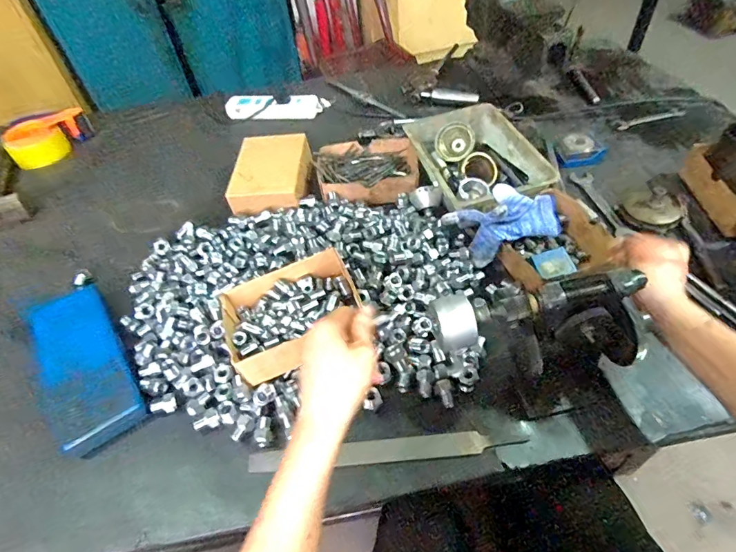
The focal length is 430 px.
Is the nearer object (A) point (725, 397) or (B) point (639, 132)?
(A) point (725, 397)

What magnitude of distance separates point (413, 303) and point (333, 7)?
1.768 metres

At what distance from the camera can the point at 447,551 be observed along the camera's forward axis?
0.547 m

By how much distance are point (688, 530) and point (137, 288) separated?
47.56 inches

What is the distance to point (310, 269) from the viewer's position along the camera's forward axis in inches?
22.28

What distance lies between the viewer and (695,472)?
3.183 feet

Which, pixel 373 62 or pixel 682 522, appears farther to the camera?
pixel 373 62

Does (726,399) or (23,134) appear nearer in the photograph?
(726,399)

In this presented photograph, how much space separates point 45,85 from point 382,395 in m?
2.377

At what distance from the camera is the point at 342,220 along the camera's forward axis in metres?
0.675

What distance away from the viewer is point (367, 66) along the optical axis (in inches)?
67.88

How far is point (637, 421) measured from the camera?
480 millimetres

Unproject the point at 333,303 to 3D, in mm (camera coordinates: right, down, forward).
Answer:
(-41, 32, 505)

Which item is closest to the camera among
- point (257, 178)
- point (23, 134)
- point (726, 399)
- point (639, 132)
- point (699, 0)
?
point (726, 399)

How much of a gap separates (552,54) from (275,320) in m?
0.831

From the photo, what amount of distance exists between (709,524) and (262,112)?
132.4 centimetres

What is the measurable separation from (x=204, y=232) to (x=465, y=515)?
0.558 metres

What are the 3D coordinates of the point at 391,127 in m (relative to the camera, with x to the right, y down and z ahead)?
(0.046, -0.298, 0.869)

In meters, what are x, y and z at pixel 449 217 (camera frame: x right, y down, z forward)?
(0.120, -0.087, 0.638)

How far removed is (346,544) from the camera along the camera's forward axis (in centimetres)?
91.4

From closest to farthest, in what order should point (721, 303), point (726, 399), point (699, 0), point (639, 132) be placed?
point (726, 399)
point (721, 303)
point (639, 132)
point (699, 0)

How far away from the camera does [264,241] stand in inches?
26.81

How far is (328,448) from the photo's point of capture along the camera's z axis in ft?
1.056
